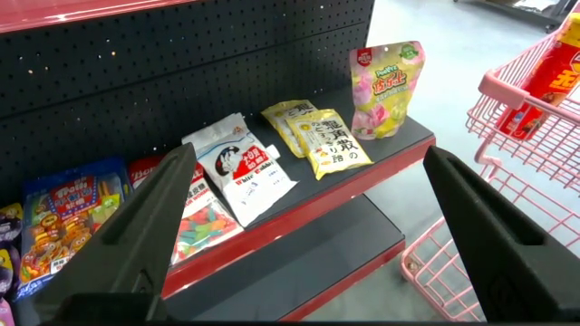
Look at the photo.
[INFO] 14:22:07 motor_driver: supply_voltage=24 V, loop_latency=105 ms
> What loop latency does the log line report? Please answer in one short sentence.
The reported loop latency is 105 ms.
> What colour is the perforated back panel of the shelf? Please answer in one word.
Black
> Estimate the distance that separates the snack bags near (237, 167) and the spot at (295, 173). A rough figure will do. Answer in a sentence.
The Euclidean distance from the snack bags near (237, 167) to the spot at (295, 173) measures 121 millimetres.
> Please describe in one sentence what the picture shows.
Several packaged food items stand and lie on a dark store shelf beside a wire shopping cart, with two dark gripper fingers in the foreground.
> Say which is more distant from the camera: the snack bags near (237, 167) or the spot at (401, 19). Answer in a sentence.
Given the snack bags near (237, 167) and the spot at (401, 19), the farther one from the lens is the spot at (401, 19).
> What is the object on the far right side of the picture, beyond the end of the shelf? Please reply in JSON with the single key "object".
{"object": "shopping cart"}
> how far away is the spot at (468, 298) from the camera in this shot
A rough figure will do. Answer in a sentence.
Seen from the camera, the spot at (468, 298) lies at a depth of 906 millimetres.
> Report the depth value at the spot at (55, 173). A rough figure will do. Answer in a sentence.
The spot at (55, 173) has a depth from the camera of 562 millimetres.
